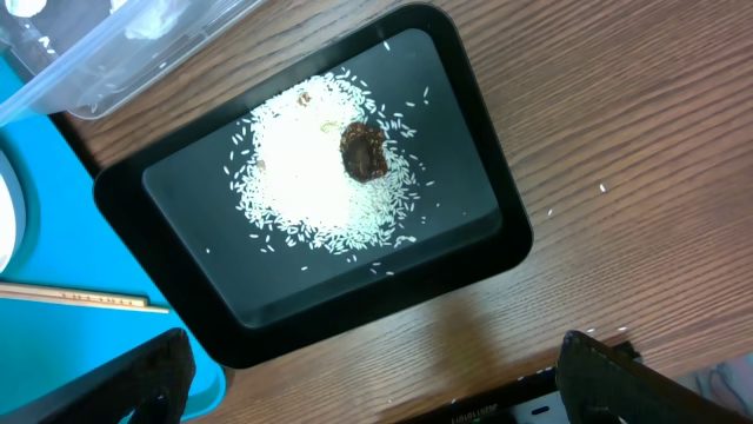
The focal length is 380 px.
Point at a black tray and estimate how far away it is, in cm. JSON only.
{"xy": [254, 319], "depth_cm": 34.6}
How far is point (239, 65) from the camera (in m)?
0.27
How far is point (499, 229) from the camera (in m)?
0.30
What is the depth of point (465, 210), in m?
0.30
